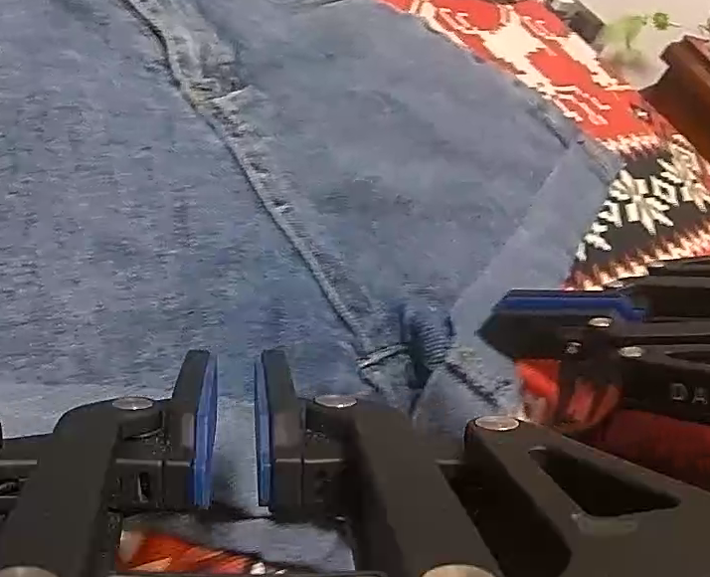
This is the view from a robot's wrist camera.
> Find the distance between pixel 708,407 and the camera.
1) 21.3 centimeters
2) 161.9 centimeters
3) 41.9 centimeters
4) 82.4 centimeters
1
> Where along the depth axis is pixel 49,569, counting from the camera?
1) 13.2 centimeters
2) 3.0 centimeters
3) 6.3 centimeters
3
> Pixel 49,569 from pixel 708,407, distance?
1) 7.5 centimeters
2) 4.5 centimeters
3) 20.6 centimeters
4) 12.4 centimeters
3
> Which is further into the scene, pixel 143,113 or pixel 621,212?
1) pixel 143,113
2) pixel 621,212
2
